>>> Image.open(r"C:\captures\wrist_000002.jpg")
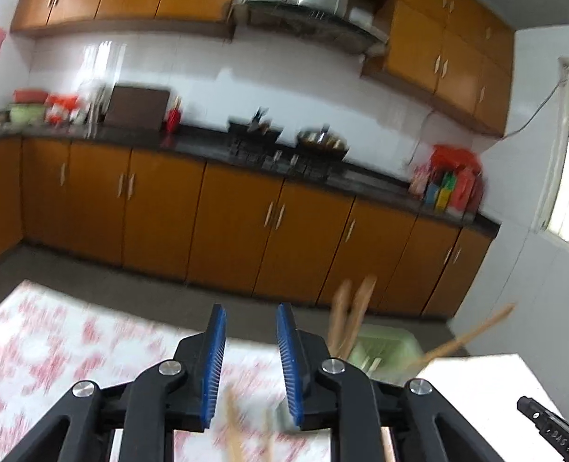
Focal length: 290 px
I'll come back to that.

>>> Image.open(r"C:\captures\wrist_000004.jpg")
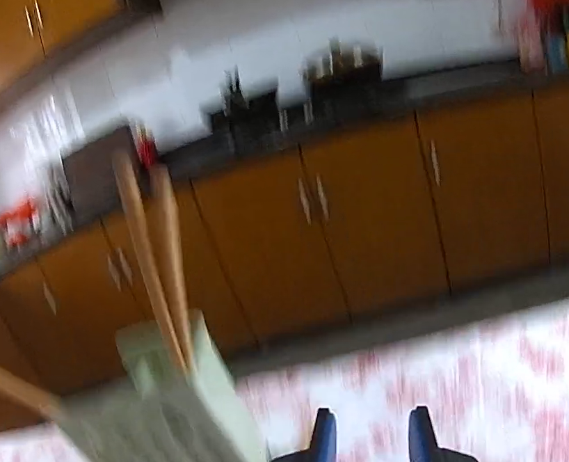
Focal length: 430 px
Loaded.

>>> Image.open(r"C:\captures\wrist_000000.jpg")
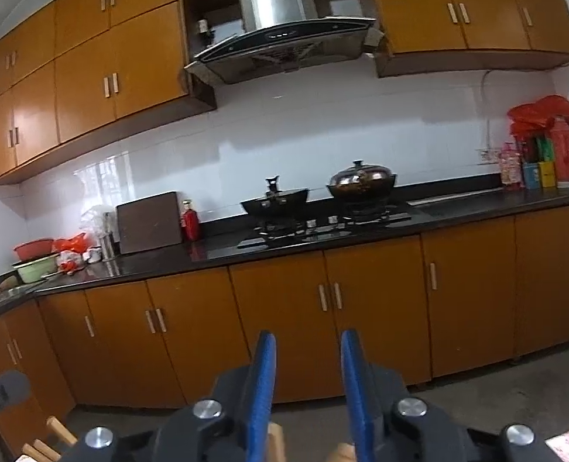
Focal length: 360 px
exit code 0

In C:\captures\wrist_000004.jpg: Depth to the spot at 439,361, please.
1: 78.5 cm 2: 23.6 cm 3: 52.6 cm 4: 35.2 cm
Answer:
4: 35.2 cm
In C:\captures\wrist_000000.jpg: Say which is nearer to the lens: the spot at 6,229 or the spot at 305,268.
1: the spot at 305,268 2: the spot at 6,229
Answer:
1: the spot at 305,268
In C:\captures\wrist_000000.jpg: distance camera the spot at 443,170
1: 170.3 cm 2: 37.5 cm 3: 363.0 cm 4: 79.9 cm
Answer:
1: 170.3 cm
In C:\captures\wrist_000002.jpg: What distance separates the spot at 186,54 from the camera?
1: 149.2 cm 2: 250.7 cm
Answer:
1: 149.2 cm
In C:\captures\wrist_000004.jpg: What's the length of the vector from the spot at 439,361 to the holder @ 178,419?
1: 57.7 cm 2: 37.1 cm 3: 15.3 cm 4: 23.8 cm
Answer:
4: 23.8 cm
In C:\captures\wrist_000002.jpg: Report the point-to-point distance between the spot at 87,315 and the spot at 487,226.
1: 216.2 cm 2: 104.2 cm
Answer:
1: 216.2 cm
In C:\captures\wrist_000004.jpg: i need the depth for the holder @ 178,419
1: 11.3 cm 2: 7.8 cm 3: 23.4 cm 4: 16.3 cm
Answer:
3: 23.4 cm
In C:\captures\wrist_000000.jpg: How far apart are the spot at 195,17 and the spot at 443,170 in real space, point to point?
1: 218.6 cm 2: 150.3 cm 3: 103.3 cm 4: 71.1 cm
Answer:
2: 150.3 cm
